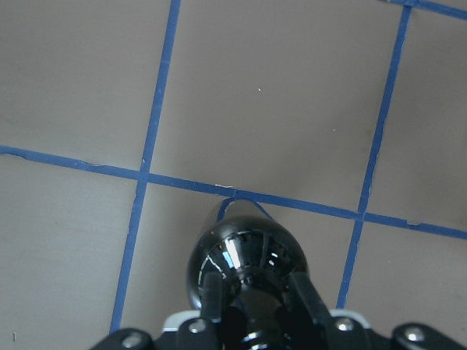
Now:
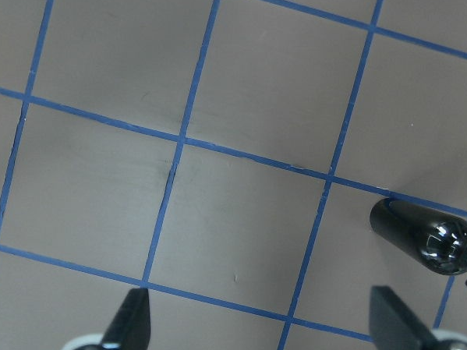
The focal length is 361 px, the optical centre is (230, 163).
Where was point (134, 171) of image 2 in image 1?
out of view
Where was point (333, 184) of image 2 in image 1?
[149, 185]
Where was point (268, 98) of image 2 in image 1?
[36, 62]
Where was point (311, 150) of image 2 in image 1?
[110, 137]
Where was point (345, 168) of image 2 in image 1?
[165, 161]
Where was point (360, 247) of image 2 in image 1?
hidden
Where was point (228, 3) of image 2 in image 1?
out of view
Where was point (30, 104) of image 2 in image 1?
out of view
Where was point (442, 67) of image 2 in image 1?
[295, 2]
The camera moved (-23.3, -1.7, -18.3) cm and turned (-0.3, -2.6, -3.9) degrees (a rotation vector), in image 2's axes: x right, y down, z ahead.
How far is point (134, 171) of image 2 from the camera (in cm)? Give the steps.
Same point in image 1: out of view, so can't triangulate
Depth by eye ≈ 56.0 cm
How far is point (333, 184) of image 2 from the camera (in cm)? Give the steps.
Same point in image 1: (149, 185)
Lens distortion: small
Without the rotation = (149, 185) rotated by (0.3, 2.6, 3.9) degrees = (165, 178)
Disparity in x = 165 - 333 = -168 px
Pixels from centre = 165 - 230 = -65 px
Depth = (focal length · move right - pixels from centre · move ahead) / disparity = (361 · (-23.3) - (-65) · (-18.3)) / (-168) = (-8411.3 - 1189.5) / (-168) = -9600.8 / (-168) = 57.1 cm
